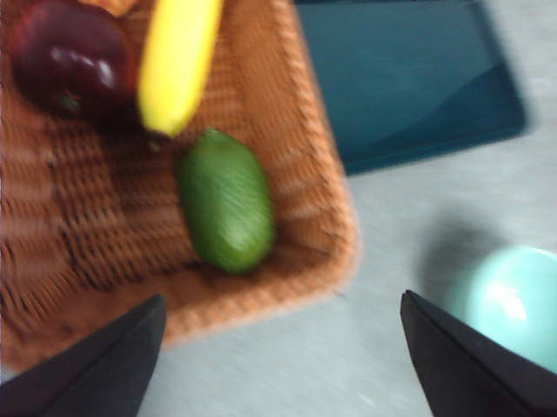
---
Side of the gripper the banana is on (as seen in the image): left
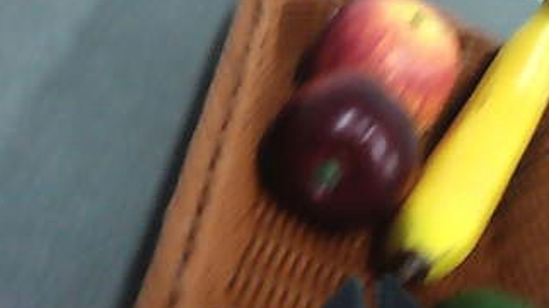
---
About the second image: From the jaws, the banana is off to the right as seen in the photo.
